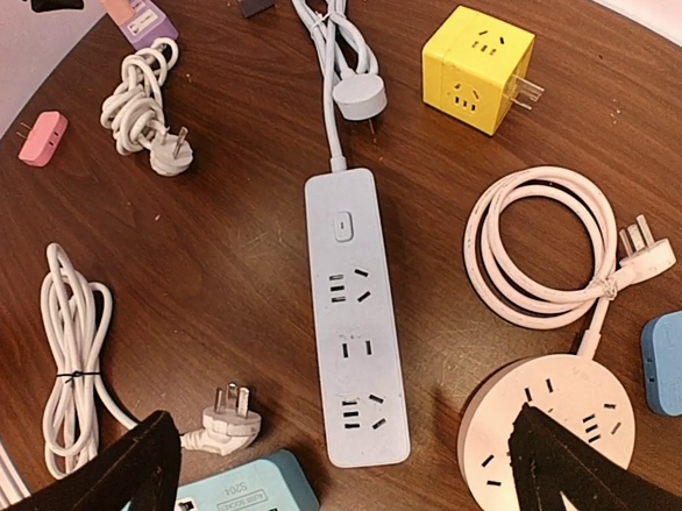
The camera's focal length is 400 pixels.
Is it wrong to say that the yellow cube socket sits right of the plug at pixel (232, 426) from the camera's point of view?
no
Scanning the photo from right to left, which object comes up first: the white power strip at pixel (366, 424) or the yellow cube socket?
the yellow cube socket
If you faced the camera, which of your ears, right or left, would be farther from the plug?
left
